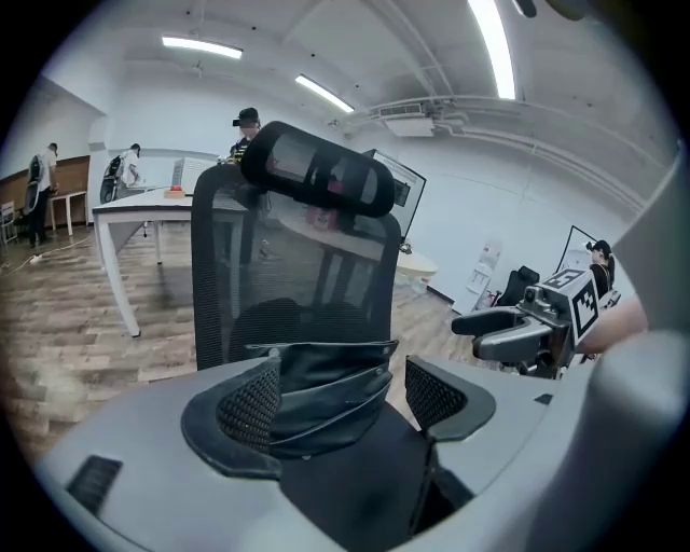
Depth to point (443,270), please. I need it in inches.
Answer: ~104.1 in
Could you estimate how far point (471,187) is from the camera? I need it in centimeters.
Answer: ~218.9 cm
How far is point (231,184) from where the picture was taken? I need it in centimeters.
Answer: ~27.0 cm
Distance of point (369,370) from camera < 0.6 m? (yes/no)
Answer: yes
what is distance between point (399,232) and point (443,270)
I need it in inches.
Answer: ~104.8 in
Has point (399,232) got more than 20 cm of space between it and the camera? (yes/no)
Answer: yes
